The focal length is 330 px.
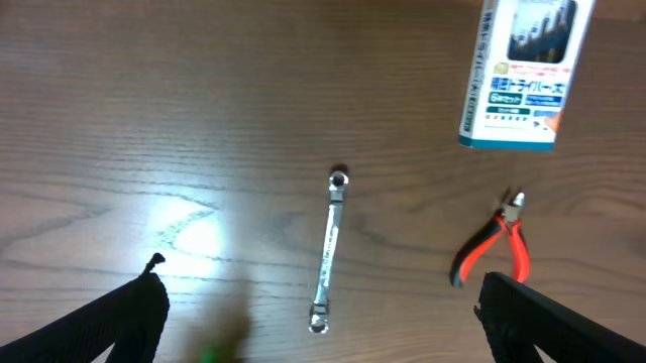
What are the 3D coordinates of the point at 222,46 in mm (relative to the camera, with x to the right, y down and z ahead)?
(-73, -99, 243)

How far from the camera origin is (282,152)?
10.73 inches

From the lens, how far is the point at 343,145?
0.277 m

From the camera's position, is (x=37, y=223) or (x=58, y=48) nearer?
(x=58, y=48)

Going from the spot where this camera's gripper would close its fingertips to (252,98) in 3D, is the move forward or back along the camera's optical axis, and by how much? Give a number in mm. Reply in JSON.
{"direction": "forward", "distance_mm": 162}

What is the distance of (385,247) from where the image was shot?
0.312 m

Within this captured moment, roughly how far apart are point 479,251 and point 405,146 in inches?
5.08

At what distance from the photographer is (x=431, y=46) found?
260 millimetres

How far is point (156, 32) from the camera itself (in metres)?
0.235

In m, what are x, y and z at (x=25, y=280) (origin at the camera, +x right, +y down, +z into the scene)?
(-0.254, 0.087, 0.281)

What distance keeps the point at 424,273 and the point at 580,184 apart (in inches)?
6.88

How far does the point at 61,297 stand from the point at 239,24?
283mm

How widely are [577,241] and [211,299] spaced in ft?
1.228

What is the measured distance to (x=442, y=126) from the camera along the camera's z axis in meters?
0.282

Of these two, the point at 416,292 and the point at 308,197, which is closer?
the point at 308,197

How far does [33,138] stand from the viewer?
0.811 ft

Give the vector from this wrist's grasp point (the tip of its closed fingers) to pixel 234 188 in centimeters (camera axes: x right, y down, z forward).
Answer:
(-7.2, -2.8, 18.2)

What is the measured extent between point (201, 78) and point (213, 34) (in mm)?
33

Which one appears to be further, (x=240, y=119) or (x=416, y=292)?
(x=416, y=292)

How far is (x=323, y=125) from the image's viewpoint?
270 millimetres

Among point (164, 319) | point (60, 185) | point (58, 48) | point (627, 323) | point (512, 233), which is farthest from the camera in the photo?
point (627, 323)

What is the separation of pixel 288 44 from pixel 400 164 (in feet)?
0.447

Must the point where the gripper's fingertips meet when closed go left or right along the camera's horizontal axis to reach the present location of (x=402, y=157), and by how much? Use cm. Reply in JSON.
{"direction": "right", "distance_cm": 7.2}

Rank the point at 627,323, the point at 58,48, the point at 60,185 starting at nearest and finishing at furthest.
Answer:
the point at 58,48, the point at 60,185, the point at 627,323

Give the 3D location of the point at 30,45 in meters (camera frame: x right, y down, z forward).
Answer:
(-0.204, -0.095, 0.229)

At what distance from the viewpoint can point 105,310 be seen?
6.9cm

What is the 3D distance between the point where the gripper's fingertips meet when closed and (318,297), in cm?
23.7
